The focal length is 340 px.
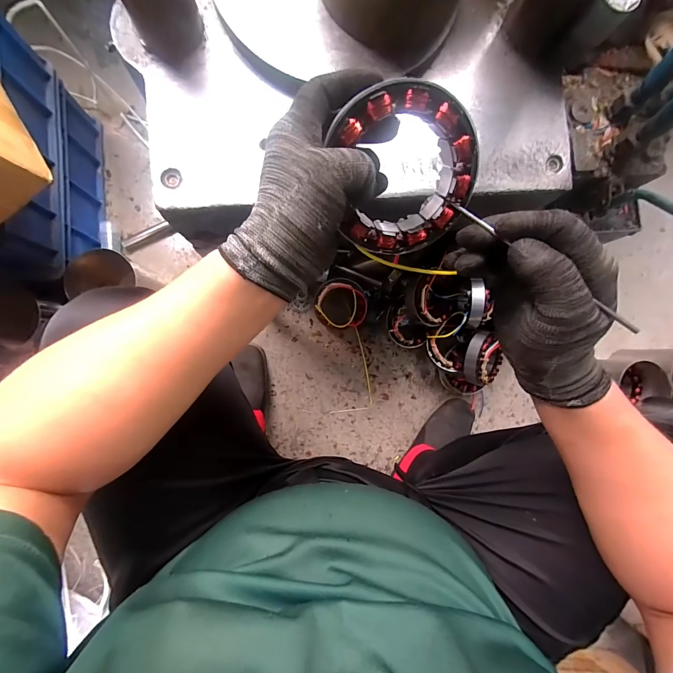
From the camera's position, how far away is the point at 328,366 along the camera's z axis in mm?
792

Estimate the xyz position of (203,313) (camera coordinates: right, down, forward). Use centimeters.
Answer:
(-9.2, -1.6, 23.7)

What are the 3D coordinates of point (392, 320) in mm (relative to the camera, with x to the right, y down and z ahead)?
(119, -33, 717)

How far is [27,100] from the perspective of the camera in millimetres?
568

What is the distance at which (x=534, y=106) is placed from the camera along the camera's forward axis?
15.32 inches

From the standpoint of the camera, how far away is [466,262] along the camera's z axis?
26.8 cm

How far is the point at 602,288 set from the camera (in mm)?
231

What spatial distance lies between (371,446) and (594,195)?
0.628 metres

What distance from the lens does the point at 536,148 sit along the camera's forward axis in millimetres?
387

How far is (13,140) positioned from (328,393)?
0.651 metres

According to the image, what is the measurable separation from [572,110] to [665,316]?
733 millimetres

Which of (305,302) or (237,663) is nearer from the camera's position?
(237,663)

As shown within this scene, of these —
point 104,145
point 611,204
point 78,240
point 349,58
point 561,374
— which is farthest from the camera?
point 104,145

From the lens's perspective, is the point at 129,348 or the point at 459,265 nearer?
the point at 129,348

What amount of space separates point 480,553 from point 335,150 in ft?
1.448

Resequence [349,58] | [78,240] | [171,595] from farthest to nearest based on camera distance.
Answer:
[78,240] → [349,58] → [171,595]

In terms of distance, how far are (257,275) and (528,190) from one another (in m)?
0.333

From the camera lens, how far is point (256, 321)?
257 millimetres

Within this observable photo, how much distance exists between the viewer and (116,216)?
0.772m

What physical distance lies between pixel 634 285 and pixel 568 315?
94.3cm

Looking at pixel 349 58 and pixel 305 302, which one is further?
pixel 305 302

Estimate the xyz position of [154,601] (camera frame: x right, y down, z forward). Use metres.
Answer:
(-0.109, 0.159, 0.204)

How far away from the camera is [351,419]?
2.611 ft
